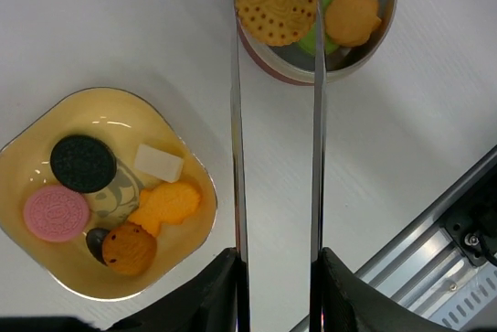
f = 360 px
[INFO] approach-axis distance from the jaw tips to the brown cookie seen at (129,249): 8 centimeters.
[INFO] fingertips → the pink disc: 21 centimeters.
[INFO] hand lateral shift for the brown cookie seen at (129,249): Left 12 centimeters.
